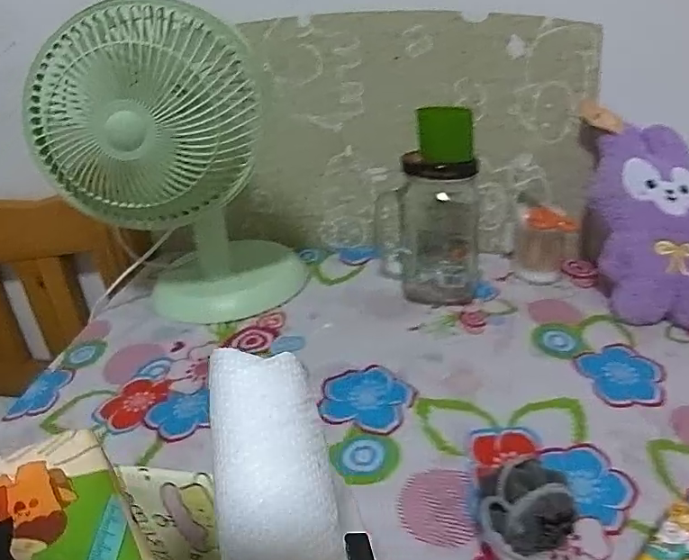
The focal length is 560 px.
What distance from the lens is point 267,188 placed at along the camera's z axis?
67.4cm

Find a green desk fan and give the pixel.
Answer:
[143, 156]

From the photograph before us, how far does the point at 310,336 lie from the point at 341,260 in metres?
0.164

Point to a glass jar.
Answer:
[440, 237]

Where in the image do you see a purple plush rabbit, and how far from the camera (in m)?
(657, 228), 0.483 m

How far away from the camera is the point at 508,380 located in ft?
1.404

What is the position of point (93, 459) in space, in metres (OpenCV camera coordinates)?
(-0.068, 0.046, 0.133)

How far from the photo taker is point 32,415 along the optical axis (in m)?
0.424

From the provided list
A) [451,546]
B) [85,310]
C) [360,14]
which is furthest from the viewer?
[85,310]

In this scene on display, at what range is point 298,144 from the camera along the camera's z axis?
64.4 cm

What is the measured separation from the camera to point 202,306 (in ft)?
1.781

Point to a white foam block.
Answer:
(274, 498)

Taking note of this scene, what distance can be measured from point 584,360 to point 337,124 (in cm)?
37.0

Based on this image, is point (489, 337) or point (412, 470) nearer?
point (412, 470)

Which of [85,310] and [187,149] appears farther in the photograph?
[85,310]

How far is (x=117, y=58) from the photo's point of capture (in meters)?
0.391

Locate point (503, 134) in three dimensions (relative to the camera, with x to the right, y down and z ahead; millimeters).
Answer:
(179, -170, 598)

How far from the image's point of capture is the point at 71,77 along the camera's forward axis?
1.307 feet

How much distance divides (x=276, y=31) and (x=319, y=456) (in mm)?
595

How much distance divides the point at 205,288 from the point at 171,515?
0.358m

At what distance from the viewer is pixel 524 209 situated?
562 millimetres
